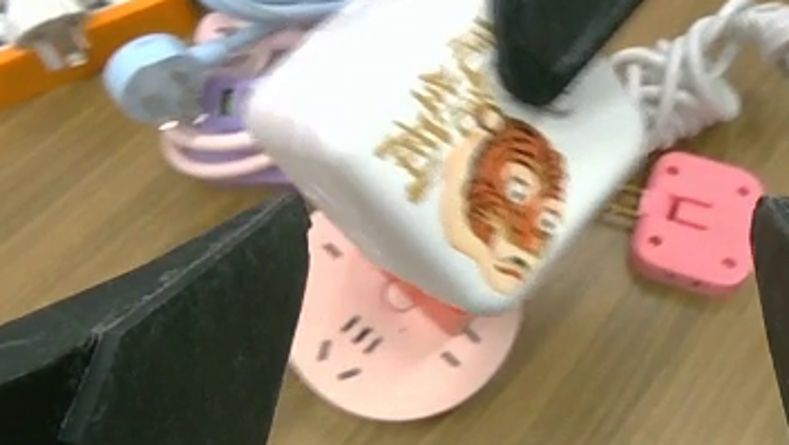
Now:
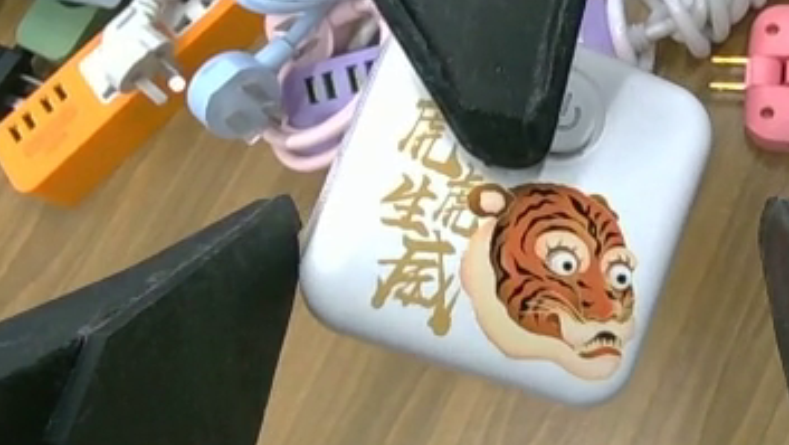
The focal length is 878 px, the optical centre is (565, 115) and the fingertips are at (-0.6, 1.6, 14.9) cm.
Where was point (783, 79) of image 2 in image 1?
[673, 215]
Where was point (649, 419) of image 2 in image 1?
out of view
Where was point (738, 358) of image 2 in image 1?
out of view
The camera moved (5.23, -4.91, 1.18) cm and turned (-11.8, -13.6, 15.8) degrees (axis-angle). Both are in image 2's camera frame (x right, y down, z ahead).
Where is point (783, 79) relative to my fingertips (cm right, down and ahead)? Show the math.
Match in image 1: (673, 215)
Lens distortion: small
With the camera's turn undone = (673, 215) rotated by (11.8, 13.6, -15.8) degrees = (893, -30)
Disparity in x = 893 - 783 = 110 px
Pixels from centre = 893 - 565 = 328 px
Depth = (focal length * move right - pixels from centre * move ahead) / disparity = (878 * 5.23 - 328 * 1.18) / 110 = (4591.94 - 387.04) / 110 = 4204.9 / 110 = 38.2 cm
Right of the camera = (x - centre x) * depth / focal length = (783 - 565) * 38.2 / 878 = 9.5 cm
Down from the camera = (y - centre y) * depth / focal length = (79 - 115) * 38.2 / 878 = -1.6 cm
From the fingertips = (right, down, depth) - fingertips = (9.5, -1.6, 38.2) - (-0.6, 1.6, 14.9) = (10.1, -3.2, 23.3) cm
Between the fingers? no
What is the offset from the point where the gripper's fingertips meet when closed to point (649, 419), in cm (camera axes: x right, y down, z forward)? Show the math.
Match in image 1: out of view, so can't triangulate
Depth: about 35.9 cm
Right of the camera = (x - centre x) * depth / focal length = (649 - 565) * 35.9 / 878 = 3.4 cm
Down from the camera = (y - centre y) * depth / focal length = (419 - 115) * 35.9 / 878 = 12.4 cm
From the fingertips = (right, down, depth) - fingertips = (3.4, 12.4, 35.9) - (-0.6, 1.6, 14.9) = (4.0, 10.8, 21.0) cm
Between the fingers? no
